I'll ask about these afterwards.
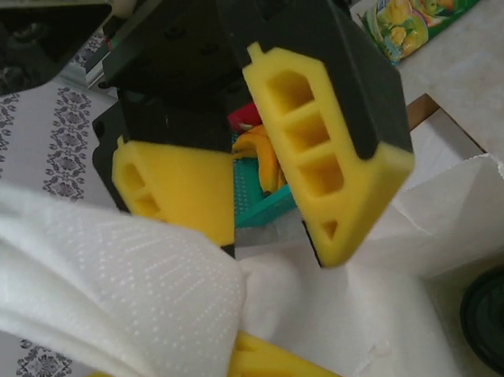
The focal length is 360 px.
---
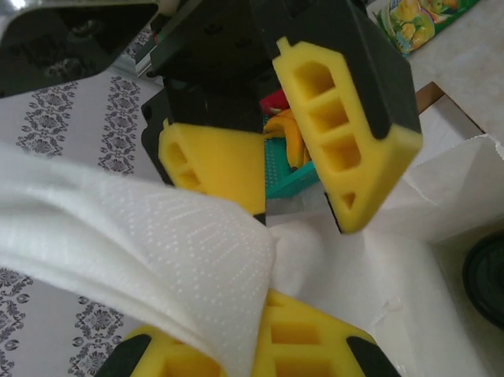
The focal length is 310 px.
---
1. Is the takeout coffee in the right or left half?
right
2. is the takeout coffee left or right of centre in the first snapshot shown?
right
